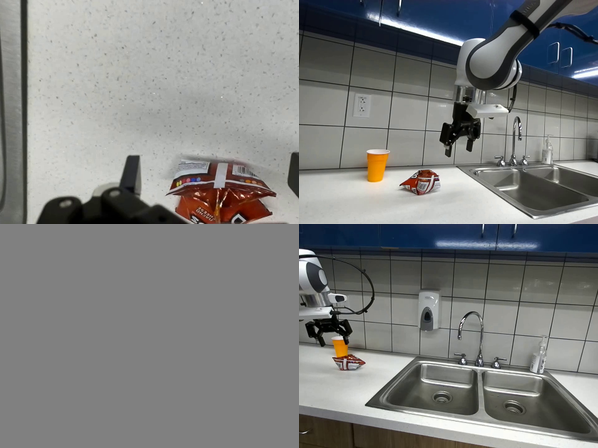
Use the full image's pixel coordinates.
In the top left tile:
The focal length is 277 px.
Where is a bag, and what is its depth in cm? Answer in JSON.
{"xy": [206, 197], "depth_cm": 31.2}
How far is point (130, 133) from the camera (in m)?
0.359
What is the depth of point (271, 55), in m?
0.288
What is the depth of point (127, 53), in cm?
30.3
